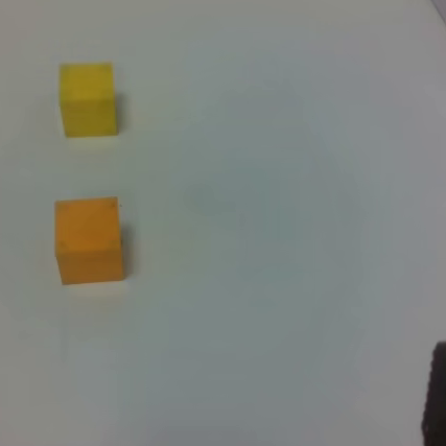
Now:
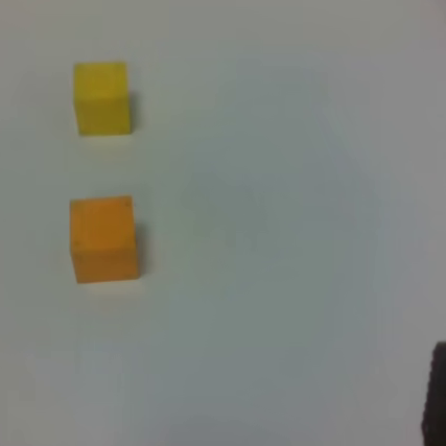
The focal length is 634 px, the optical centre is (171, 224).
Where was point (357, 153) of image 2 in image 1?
[342, 153]
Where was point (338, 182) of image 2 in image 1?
[323, 182]
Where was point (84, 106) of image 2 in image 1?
[69, 107]
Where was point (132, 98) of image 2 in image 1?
[118, 99]
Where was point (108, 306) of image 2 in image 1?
[93, 307]
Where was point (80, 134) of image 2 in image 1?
[66, 135]
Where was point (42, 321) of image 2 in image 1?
[27, 322]
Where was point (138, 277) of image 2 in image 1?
[124, 278]
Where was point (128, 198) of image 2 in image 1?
[114, 200]
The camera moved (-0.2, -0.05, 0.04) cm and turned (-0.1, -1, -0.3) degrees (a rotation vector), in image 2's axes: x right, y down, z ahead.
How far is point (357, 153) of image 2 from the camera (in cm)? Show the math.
Match in image 1: (342, 153)
Lens distortion: small
Without the rotation = (342, 153) rotated by (0.1, 1, 0.3) degrees = (354, 152)
Disparity in x = 354 − 357 = -3 px, too small to triangulate
Depth ≈ 49.4 cm
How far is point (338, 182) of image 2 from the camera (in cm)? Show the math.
Match in image 1: (323, 182)
Lens distortion: small
Without the rotation = (323, 182) rotated by (0.1, 1, 0.3) degrees = (335, 182)
Disparity in x = 335 − 338 = -3 px, too small to triangulate
Depth ≈ 47.5 cm
